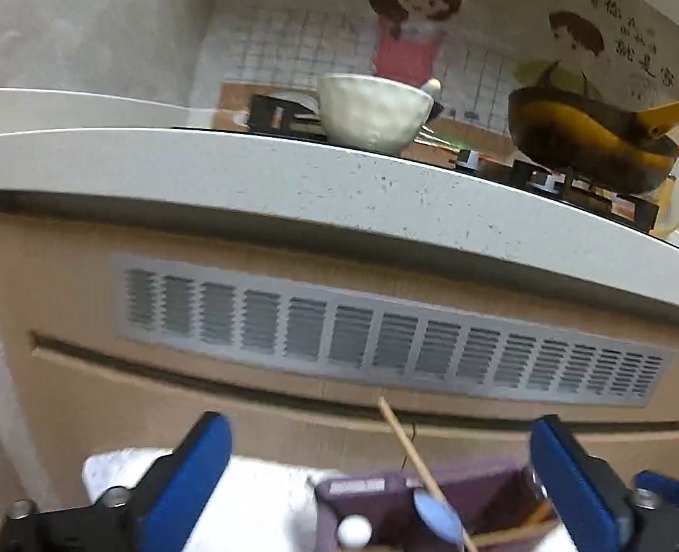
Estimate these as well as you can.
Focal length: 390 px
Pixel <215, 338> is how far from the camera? The depth is 0.323 m.
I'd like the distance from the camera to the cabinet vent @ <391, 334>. Somewhere near 0.317 m.
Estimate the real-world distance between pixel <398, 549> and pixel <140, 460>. They're about 0.281 m apart.
